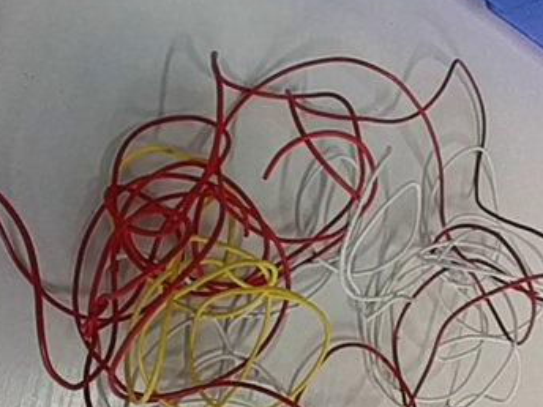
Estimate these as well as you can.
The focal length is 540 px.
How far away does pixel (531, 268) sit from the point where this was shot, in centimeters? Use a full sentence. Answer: The image puts pixel (531, 268) at a depth of 28.8 cm.
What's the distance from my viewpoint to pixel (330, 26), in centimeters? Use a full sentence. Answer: Pixel (330, 26) appears at a camera distance of 23.0 cm.
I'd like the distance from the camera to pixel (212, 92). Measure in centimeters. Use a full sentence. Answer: Seen from the camera, pixel (212, 92) lies at a depth of 20.2 cm.
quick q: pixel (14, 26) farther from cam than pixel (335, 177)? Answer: No.
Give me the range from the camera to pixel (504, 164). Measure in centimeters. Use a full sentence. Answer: The camera is separated from pixel (504, 164) by 27.9 cm.
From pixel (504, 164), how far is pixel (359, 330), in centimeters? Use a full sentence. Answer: Measured in 3D, the distance from pixel (504, 164) to pixel (359, 330) is 12.7 cm.
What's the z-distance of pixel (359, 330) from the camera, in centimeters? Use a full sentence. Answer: Pixel (359, 330) appears at a camera distance of 23.0 cm.
